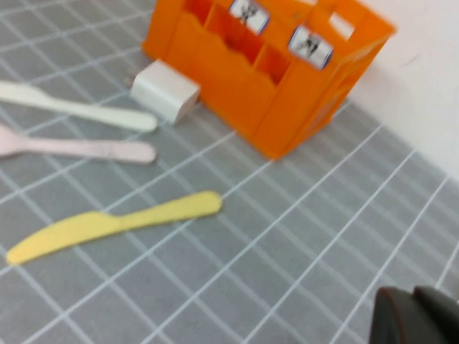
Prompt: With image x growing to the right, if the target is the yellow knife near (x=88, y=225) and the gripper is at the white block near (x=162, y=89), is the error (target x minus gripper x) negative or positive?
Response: negative

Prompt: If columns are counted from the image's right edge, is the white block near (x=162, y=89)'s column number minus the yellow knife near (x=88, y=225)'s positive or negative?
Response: negative

